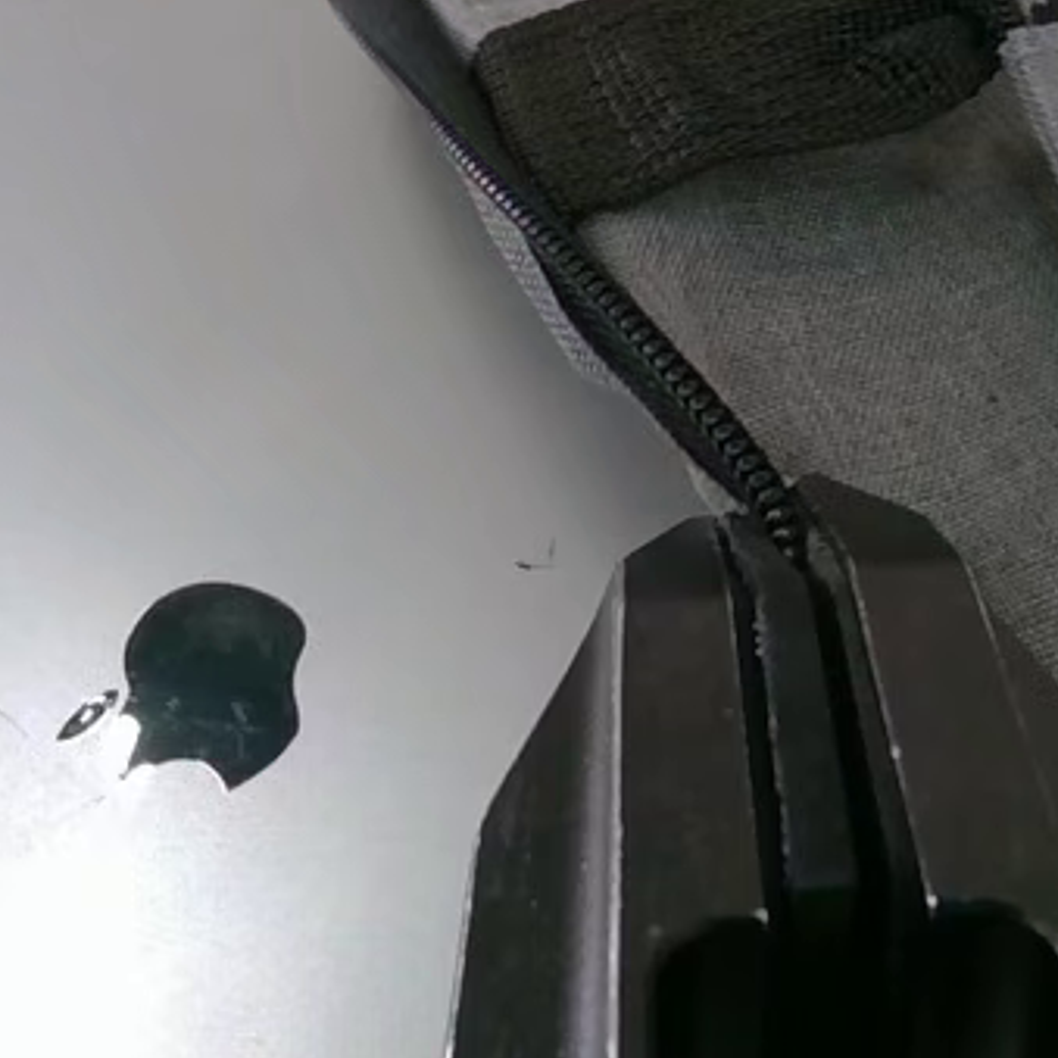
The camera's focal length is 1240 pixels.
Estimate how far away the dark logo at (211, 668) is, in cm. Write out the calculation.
Physical size ≈ 2.2 cm
Edge pixels: (205, 764), (218, 583)
Apparent size = √((218 − 205)² + (764 − 583)²) = 181 px
Depth = focal length × physical size ÷ apparent size = 1240 × 2.2 ÷ 181 = 15.1 cm
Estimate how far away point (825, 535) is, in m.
0.080
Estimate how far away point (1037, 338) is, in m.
0.112
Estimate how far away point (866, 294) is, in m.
0.118
